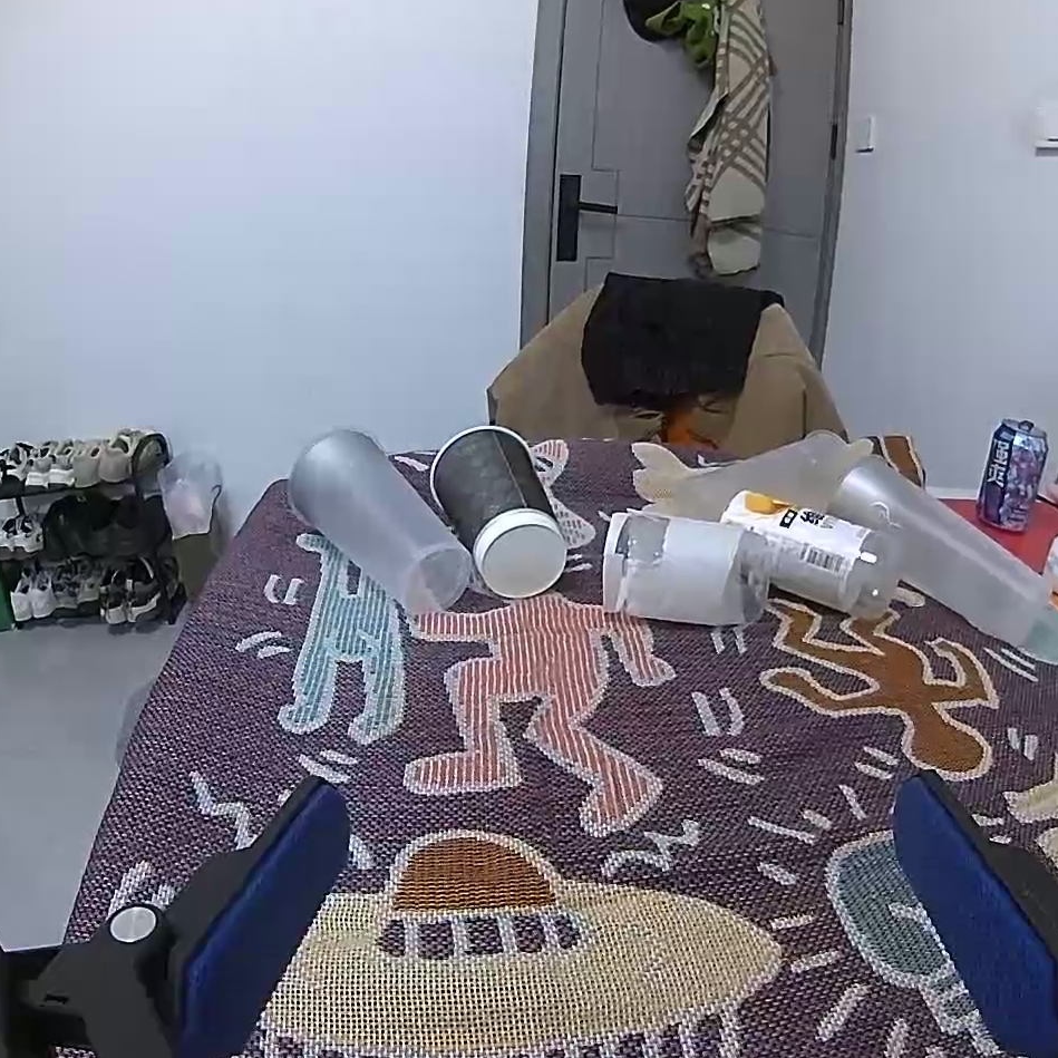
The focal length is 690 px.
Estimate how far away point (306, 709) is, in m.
0.350
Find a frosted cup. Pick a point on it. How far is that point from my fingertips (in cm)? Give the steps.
Where the fingertips would meet: at (616, 767), depth ≈ 13.1 cm
Frosted cup: at (348, 489), depth ≈ 45.2 cm
Forward = object depth - fingertip depth = 45.2 - 13.1 = 32.1 cm
Right of the fingertips ≈ -18.8 cm
Down from the fingertips ≈ -10.4 cm
Total distance = sqrt(forward^2 + right^2 + down^2) = sqrt(32.1^2 + (-18.8)^2 + (-10.4)^2) = 38.6 cm
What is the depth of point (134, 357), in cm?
146.7
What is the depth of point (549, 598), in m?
0.472
